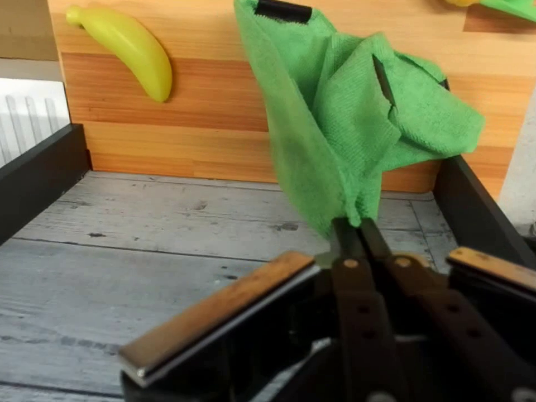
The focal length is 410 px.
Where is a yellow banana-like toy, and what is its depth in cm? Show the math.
Position in the image: (114, 28)
Opposite edges: (116, 55), (142, 26)
Size in pixels = sqrt((142 - 116)^2 + (55 - 26)^2) = 39 px
Physical size: about 3.2 cm
Distance from the camera = focal length * physical size / size in pixels = 410 * 3.2 / 39 = 33.6 cm
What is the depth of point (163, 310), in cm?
24.5
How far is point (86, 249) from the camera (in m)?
0.293
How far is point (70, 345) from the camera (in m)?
0.220
